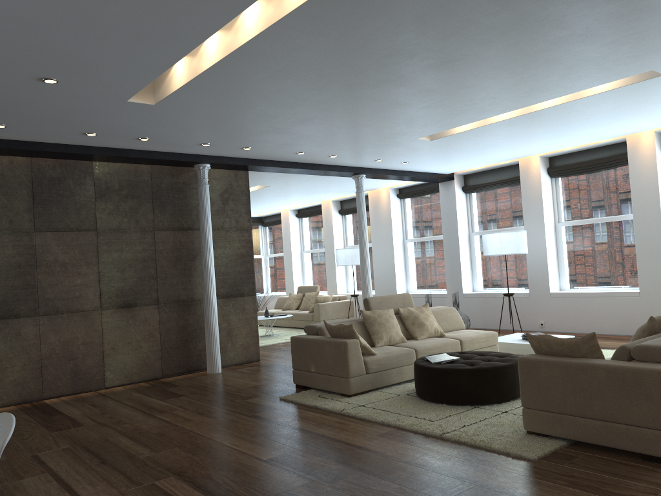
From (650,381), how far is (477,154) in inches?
240

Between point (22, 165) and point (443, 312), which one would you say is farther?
point (443, 312)

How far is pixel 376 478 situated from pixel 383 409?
1621mm

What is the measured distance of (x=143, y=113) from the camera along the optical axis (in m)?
5.70

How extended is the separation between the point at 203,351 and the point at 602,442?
18.5 feet

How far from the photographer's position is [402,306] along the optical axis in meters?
7.30

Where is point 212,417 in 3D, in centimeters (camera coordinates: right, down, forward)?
(-111, 160, 542)

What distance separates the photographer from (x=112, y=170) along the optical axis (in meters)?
7.48

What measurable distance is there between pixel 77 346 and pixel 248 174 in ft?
12.9

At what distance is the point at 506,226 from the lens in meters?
10.7

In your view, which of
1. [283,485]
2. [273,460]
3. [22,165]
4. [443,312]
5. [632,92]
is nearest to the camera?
[283,485]

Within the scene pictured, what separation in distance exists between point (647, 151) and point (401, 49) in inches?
224

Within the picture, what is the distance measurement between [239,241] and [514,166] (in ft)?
17.3

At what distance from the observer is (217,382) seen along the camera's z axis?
284 inches

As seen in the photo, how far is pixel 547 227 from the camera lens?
9.76 meters

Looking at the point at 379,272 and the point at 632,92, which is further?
the point at 379,272

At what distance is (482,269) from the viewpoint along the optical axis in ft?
36.5

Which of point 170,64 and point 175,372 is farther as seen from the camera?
point 175,372

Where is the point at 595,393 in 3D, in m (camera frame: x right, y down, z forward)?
(1.75, 0.96, 3.79)

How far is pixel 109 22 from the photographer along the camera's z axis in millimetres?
3663

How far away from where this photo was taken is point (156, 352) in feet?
25.2

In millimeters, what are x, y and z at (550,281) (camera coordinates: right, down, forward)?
(3727, 564, 9708)

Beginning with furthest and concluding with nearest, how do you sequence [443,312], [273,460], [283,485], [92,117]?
[443,312] > [92,117] > [273,460] > [283,485]
